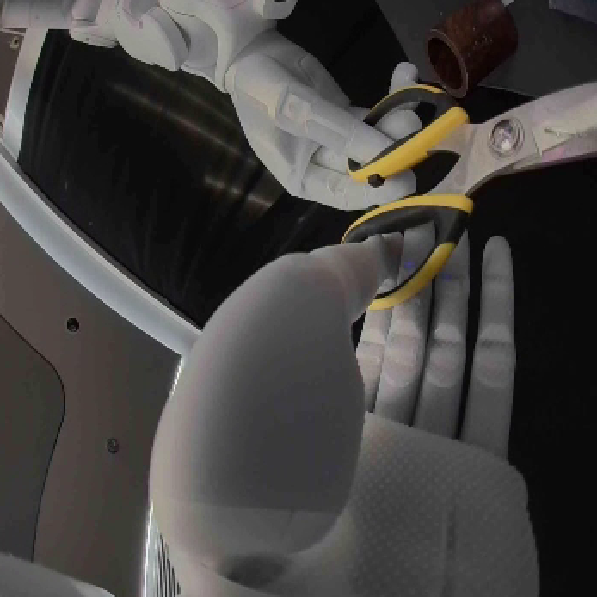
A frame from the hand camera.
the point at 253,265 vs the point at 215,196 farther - the point at 253,265
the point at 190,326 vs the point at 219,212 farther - the point at 190,326
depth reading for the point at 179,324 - 1.4 meters
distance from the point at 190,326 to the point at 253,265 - 0.5 meters
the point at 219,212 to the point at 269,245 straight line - 0.3 meters
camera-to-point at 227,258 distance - 1.4 meters
